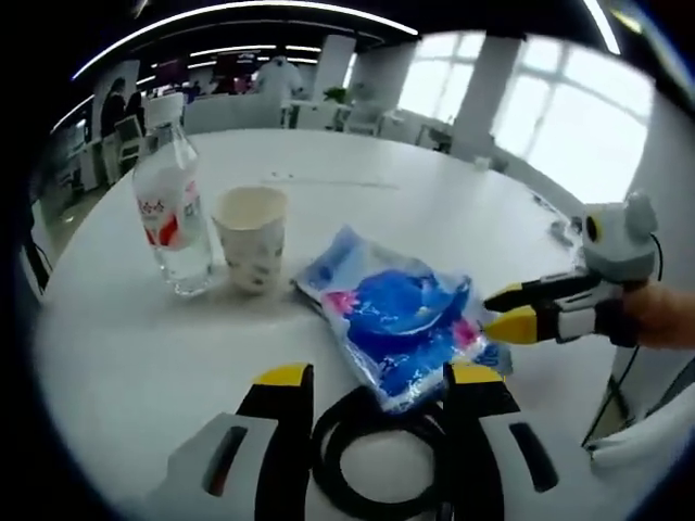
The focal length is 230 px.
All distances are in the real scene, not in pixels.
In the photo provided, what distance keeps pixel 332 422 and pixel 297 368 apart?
0.216 feet

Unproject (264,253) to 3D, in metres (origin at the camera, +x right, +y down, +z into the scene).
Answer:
(-0.084, -0.011, 0.170)

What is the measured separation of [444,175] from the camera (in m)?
0.712

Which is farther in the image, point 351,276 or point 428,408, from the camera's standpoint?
point 351,276

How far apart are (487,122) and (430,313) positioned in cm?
304.8

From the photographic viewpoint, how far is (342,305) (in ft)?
0.582

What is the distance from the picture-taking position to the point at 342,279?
22.8 cm

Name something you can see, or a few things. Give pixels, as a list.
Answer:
- coiled black cable [382, 461]
- round white table [130, 347]

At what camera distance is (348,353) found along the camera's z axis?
135 millimetres

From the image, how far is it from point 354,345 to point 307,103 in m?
3.157

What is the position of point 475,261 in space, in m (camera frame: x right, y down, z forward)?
(0.167, -0.010, 0.341)

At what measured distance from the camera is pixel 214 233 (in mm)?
243

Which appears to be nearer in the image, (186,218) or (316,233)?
(186,218)

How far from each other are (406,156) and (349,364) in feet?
2.564

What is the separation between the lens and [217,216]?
0.148 m

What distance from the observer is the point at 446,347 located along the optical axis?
0.577 ft

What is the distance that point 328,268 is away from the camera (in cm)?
22.5

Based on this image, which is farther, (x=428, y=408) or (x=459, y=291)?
(x=459, y=291)
